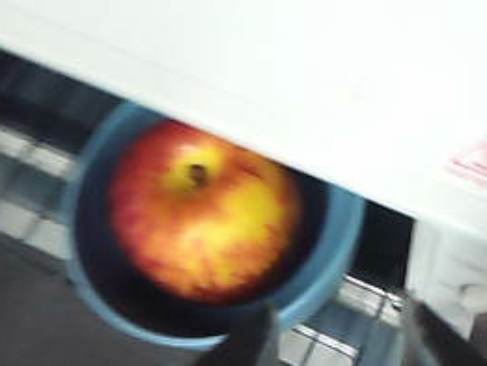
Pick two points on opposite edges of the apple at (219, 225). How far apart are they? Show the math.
True span ~ 7.2 cm
Edges: (113, 180), (285, 253)
Apparent span = sqrt((285 - 113)**2 + (253 - 180)**2) = 187 px
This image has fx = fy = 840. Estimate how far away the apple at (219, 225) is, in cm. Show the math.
Distance from the camera = focal length * true span / apparent span = 840 * 7.2 / 187 = 32.3 cm
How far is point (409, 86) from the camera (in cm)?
25.5
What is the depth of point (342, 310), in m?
0.403
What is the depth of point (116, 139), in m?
0.325
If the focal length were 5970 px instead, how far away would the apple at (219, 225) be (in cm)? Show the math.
Distance from the camera = focal length * true span / apparent span = 5970 * 7.2 / 187 = 229.9 cm
